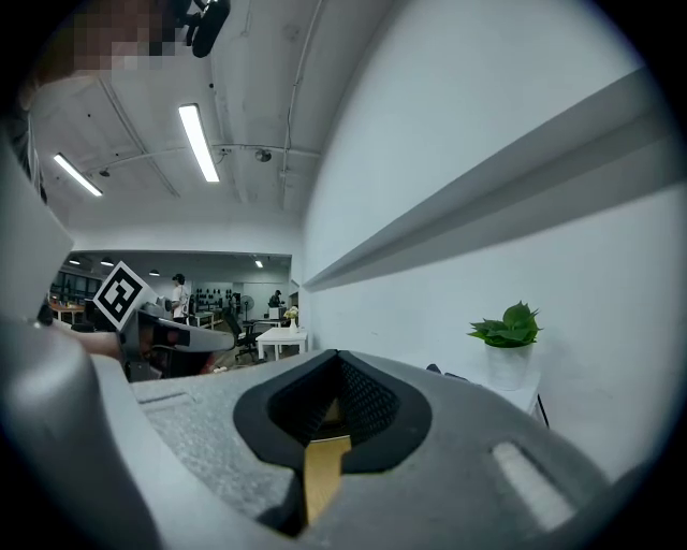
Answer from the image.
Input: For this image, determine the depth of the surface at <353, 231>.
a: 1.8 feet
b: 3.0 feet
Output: b
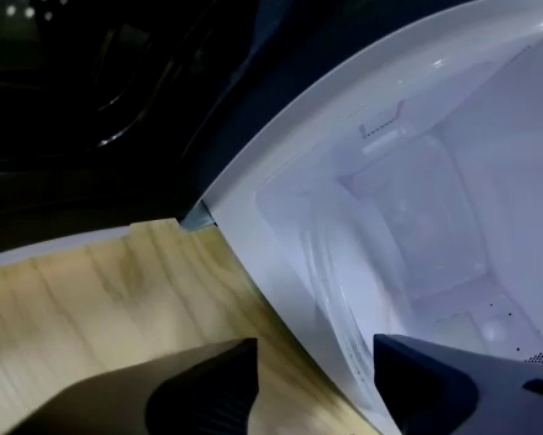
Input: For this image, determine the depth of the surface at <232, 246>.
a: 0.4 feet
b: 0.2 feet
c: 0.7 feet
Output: a
